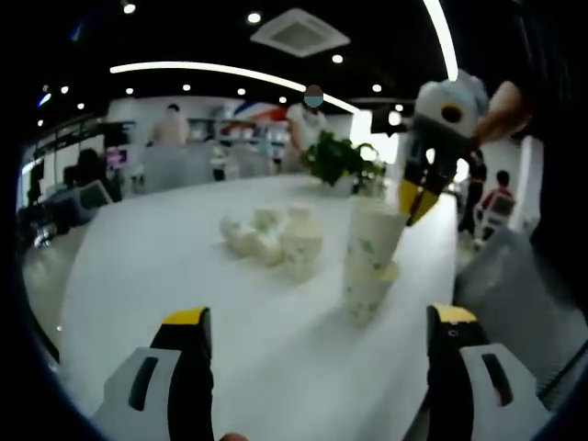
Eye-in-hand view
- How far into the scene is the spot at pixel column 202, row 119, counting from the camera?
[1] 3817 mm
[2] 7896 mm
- 1
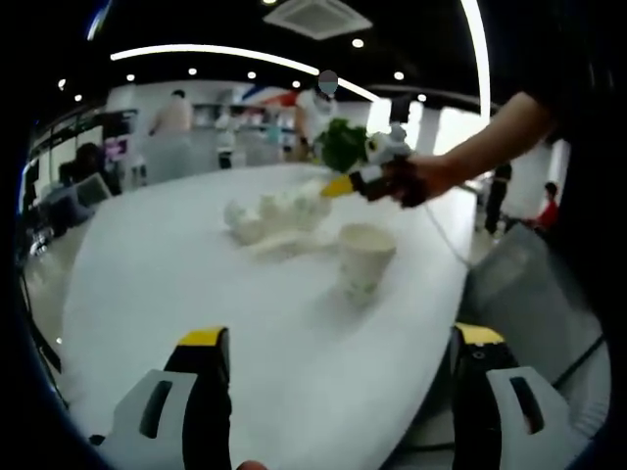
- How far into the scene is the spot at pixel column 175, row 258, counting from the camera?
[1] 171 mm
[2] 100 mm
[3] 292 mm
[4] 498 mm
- 3
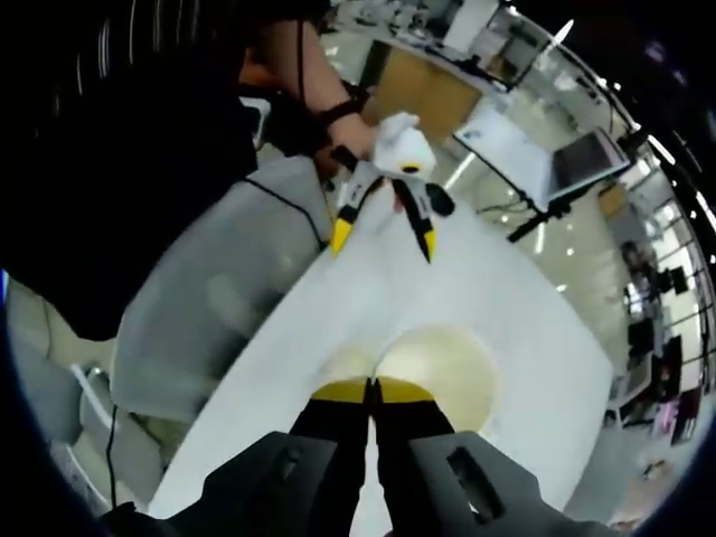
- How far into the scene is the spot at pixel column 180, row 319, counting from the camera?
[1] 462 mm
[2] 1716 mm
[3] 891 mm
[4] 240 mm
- 4
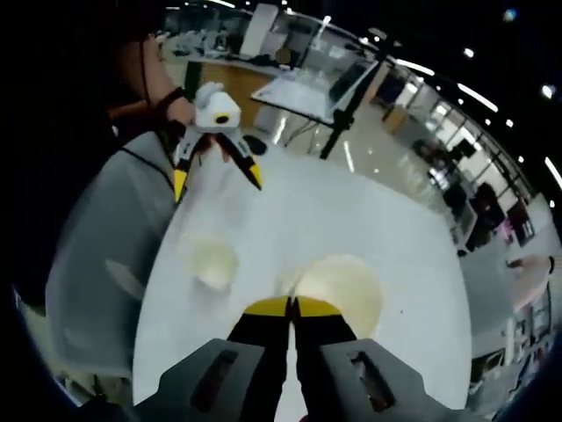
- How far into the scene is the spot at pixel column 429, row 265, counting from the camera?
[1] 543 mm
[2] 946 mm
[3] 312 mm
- 1
